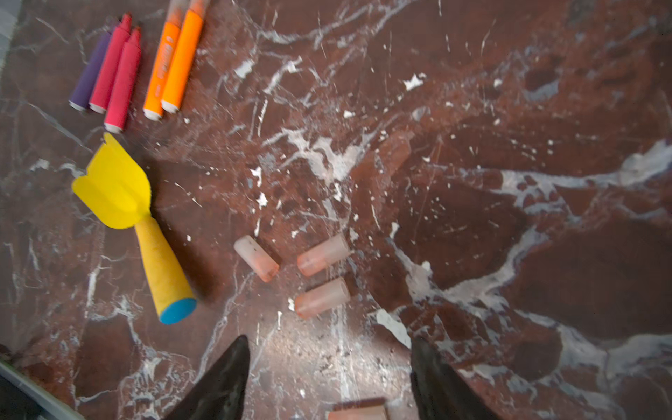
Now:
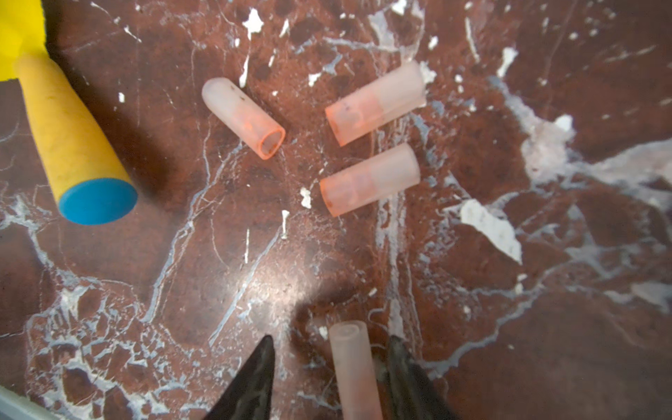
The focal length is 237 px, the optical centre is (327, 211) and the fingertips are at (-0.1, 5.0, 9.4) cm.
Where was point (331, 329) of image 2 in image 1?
[307, 392]
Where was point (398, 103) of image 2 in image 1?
[334, 257]
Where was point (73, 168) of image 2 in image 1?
[168, 294]
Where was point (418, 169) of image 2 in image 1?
[348, 294]
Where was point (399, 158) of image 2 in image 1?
[336, 288]
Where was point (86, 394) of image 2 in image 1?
out of view
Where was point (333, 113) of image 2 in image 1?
[301, 262]
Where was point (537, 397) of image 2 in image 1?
out of view
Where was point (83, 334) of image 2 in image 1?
[156, 391]
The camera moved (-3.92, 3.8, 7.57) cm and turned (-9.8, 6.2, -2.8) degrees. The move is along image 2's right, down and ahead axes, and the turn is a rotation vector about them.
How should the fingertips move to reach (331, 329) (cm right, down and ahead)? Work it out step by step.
In image 1: (307, 392)
Lens distortion: small
Without the rotation = (307, 392) rotated by (9.8, -6.2, 2.8) degrees = (277, 335)
Disparity in x = 277 - 331 = -54 px
Pixels from centre = 277 - 327 = -50 px
Depth = (focal length * move right - pixels from centre * move ahead) / disparity = (237 * (-3.92) - (-50) * 7.57) / (-54) = (-929.04 - (-378.5)) / (-54) = -550.54 / (-54) = 10.2 cm
Right of the camera: about 0.2 cm
Down from the camera: about 4.7 cm
Offset = (right, down, depth) - fingertips = (0.2, 4.7, 10.2) - (-0.1, 5.0, 9.4) = (0.3, -0.3, 0.8) cm
Between the fingers? maybe
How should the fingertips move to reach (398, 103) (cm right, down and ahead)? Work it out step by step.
In image 1: (334, 257)
Lens distortion: small, but non-square pixels can throw off triangulation
Depth by eye: about 8.7 cm
Right of the camera: about 2.6 cm
Down from the camera: about -3.7 cm
Offset = (right, down, depth) - fingertips = (2.6, -3.7, 8.7) - (-0.1, 5.0, 9.4) = (2.7, -8.7, -0.7) cm
Between the fingers? no
